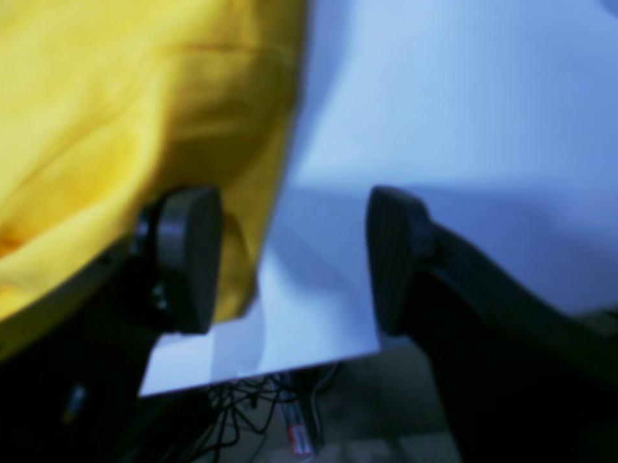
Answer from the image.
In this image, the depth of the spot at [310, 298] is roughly 13.9 centimeters.
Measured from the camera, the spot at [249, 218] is 14.0 centimeters away.
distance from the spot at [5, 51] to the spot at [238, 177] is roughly 11.8 centimeters
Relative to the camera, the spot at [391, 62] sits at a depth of 12.5 centimeters.
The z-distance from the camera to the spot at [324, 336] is 14.0 centimeters.
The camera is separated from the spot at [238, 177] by 13.7 centimeters.
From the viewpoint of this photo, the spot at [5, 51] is 14.4 centimeters away.
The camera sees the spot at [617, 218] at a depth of 11.7 centimeters.
